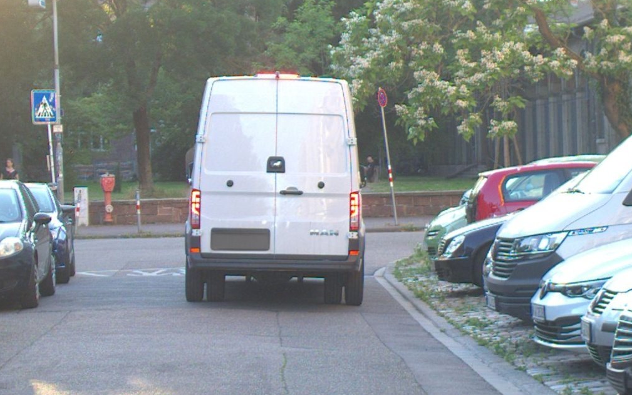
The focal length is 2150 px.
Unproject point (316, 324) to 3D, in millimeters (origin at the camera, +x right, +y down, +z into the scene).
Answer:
(-3, 1258, 21343)

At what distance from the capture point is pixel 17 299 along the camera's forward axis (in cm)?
2561

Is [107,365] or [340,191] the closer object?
[107,365]

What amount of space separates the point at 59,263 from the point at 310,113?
3.73 meters

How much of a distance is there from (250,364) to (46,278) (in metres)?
7.97

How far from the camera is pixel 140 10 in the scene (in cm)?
7275

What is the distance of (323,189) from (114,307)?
264cm

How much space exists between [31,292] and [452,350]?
6.95 meters

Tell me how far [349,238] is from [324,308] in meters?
0.89

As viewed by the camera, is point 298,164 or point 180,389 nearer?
point 180,389

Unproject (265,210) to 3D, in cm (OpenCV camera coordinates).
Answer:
(-55, 14, 2348)

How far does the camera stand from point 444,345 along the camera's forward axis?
1924cm

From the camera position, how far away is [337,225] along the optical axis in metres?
23.5

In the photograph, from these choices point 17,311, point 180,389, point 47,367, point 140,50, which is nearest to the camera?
point 180,389

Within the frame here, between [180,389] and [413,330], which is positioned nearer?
[180,389]

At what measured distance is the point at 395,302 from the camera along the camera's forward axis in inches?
990

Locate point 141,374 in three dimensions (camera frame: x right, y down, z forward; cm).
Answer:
(-129, 130, 1583)

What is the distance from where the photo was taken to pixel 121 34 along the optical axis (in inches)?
2992

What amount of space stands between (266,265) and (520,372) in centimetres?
727

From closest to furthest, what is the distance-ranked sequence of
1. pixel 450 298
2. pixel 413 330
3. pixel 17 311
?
1. pixel 413 330
2. pixel 17 311
3. pixel 450 298

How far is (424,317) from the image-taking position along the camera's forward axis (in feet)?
74.4

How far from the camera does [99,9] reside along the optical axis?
226ft

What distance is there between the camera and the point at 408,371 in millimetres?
16301
